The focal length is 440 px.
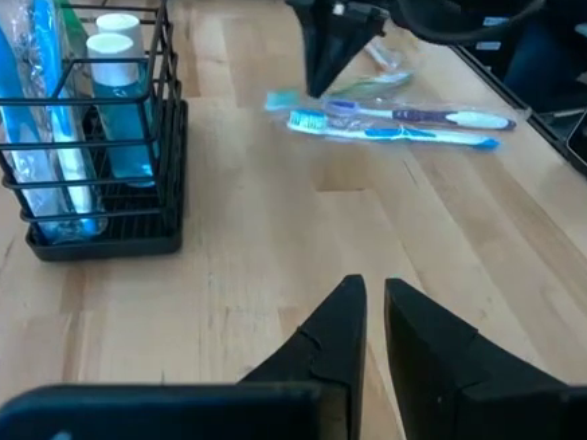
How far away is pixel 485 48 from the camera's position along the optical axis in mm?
711

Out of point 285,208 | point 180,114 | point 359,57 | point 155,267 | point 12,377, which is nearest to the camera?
point 12,377

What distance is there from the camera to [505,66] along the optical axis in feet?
2.42

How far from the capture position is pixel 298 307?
237 millimetres

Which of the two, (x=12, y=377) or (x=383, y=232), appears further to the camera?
(x=383, y=232)

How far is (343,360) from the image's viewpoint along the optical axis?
65 mm

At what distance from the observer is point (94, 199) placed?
24.4 centimetres

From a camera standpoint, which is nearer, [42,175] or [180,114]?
[42,175]

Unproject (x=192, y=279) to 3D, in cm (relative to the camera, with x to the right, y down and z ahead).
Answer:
(-5.6, 3.4, 25.1)

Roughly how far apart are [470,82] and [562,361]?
33.0cm

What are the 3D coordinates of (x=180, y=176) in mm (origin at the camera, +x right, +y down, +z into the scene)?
(-76, -30, 305)

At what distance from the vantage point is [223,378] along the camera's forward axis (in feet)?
0.69

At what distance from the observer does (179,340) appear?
22.4 cm

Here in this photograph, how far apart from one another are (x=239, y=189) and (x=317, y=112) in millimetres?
122

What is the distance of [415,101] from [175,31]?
284mm

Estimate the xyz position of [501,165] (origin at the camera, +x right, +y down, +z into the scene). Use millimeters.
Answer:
(173, -45, 345)

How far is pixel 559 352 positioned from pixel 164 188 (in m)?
0.24

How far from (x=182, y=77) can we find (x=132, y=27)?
0.18m

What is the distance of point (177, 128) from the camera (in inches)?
11.95

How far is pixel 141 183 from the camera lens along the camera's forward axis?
28.8cm

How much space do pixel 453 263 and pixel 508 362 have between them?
21.4cm

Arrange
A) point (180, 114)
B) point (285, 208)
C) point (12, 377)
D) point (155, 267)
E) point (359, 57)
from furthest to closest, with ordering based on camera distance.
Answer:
point (359, 57) → point (180, 114) → point (285, 208) → point (155, 267) → point (12, 377)

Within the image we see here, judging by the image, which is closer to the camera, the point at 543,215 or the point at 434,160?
the point at 543,215
